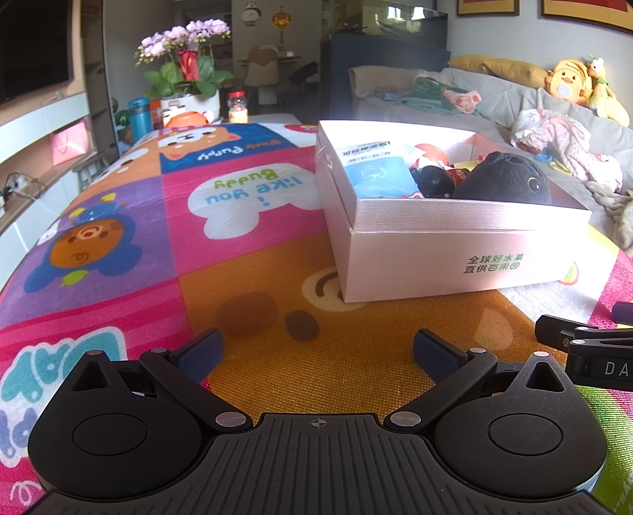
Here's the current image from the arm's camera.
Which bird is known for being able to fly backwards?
The hummingbird

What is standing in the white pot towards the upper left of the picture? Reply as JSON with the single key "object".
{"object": "flowering plant with pale pink-purple blooms"}

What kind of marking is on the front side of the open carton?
Green Chinese characters

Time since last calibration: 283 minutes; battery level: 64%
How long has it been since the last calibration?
It has been 283 minutes since the last calibration.

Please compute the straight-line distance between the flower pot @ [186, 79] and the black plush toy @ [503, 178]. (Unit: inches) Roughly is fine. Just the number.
48

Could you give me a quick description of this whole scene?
A black two-fingered gripper reaches over a bright surface printed with cartoon animals, with an open pale pink box of assorted items on it. Behind it is a living room with a grey sofa holding plush toys and clothes, a potted flowering plant, and a TV on the left.

